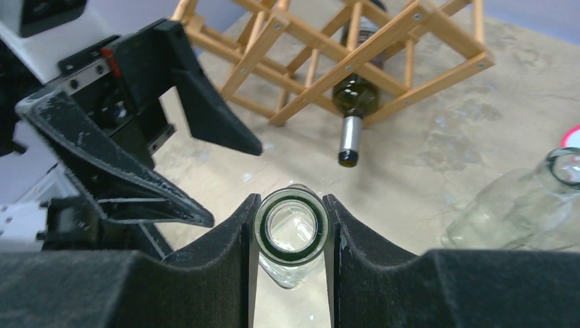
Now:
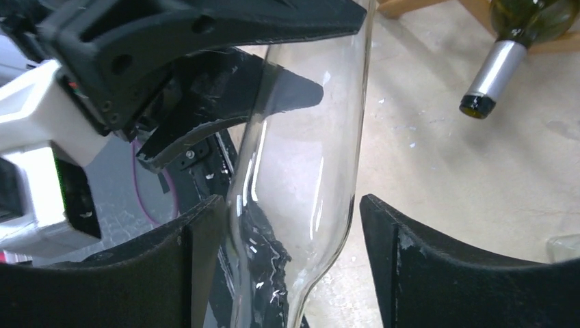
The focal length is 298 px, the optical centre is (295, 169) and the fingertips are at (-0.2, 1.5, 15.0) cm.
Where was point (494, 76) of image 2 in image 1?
[350, 137]
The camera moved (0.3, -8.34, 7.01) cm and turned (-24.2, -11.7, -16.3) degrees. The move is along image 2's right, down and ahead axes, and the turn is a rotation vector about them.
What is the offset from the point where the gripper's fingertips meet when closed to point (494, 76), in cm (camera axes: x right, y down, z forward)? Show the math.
Match in image 1: (350, 137)
Lens distortion: small
With the camera's turn undone = (350, 137) rotated by (24.2, 11.7, 16.3) degrees = (459, 21)
Shift in y = 21 − 76 = -55 px
Pixels from centre = 21 − 169 = -148 px
Depth = (focal length × move down − pixels from centre × move ahead) / shift = (298 × (-8.34) − (-148) × 7.01) / (-55) = (-2485.32 − (-1037.48)) / (-55) = -1447.84 / (-55) = 26.3 cm
Right of the camera ≈ 17.8 cm
Down from the camera ≈ -8.4 cm
From the fingertips = (right, down, depth) − fingertips = (17.8, -8.4, 26.3) − (-0.2, 1.5, 15.0) = (18.0, -9.9, 11.3) cm
Is that point where the fingertips would close? no
